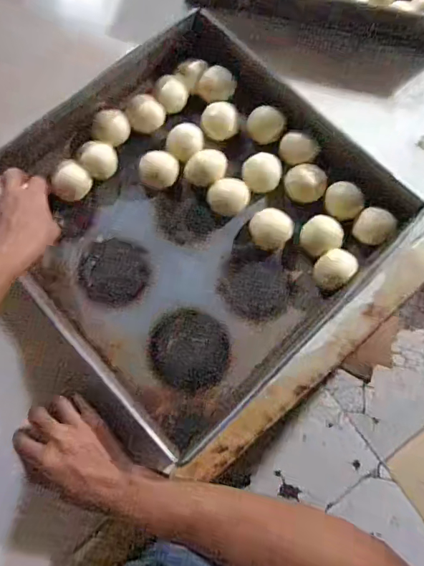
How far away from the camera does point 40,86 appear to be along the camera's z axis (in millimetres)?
733

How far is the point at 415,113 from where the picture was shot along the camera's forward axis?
618mm

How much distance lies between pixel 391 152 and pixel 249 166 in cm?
20.7

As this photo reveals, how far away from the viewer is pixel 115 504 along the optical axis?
0.456 metres

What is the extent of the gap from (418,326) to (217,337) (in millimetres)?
1201

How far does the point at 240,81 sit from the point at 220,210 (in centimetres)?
19.0

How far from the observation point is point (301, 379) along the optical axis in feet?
1.754

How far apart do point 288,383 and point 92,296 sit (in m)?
0.256

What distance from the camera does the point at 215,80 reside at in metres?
0.575

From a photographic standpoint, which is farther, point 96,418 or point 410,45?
point 410,45

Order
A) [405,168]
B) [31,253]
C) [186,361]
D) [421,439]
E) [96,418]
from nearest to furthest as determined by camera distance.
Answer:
1. [31,253]
2. [96,418]
3. [186,361]
4. [405,168]
5. [421,439]

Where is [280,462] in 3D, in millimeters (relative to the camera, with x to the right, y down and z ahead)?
(195, 517, 1362)

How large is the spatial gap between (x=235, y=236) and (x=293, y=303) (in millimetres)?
109

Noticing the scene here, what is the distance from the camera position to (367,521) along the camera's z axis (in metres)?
1.358

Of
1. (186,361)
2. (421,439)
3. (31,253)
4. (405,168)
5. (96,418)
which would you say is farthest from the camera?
(421,439)

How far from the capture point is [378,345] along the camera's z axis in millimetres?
1438

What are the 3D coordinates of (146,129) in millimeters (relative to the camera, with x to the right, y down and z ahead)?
(-91, -212, 567)

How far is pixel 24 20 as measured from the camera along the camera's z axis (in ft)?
2.193

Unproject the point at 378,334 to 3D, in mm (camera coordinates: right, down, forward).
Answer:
(523, 155, 1441)

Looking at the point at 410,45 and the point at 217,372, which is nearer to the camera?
the point at 217,372

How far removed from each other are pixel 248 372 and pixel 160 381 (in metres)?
0.103

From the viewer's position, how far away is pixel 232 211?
21.76 inches

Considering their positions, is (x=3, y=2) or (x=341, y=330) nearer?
(x=341, y=330)
